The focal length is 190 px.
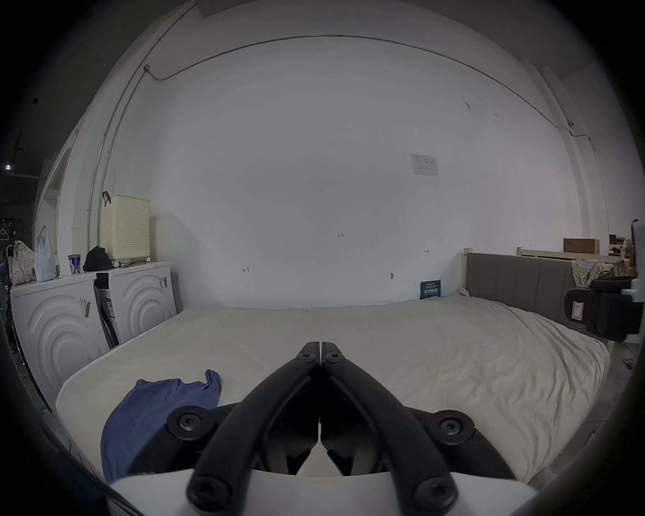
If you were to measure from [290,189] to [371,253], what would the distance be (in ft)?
2.221

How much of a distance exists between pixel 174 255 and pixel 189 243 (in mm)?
195

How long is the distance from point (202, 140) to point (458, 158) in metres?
2.095

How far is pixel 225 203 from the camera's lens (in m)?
1.207

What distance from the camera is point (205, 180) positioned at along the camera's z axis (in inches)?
47.00

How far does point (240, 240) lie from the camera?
1.225m

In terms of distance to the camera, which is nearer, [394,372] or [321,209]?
[394,372]

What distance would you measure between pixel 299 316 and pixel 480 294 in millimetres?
1160

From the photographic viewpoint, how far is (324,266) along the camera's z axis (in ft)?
4.042

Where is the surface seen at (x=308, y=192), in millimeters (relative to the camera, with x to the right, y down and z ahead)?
(-92, -436, 1204)

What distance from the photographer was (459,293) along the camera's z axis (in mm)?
1157

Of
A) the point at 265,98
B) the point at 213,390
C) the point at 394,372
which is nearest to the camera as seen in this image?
the point at 213,390

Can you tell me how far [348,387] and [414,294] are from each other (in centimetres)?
135.1

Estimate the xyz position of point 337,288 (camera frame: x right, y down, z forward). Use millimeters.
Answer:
(97, 189, 1239)

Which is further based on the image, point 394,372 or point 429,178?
point 429,178

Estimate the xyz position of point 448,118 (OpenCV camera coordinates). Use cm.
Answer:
(110.1, -123.4, 113.8)

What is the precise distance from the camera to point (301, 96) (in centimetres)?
113.8

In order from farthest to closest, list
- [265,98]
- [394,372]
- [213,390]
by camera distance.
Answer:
[265,98]
[394,372]
[213,390]

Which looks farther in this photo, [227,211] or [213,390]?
[227,211]

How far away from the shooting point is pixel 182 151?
1.170 meters

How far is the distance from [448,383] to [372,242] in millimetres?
954

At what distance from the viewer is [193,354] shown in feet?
1.855

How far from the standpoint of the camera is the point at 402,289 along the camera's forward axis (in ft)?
4.070
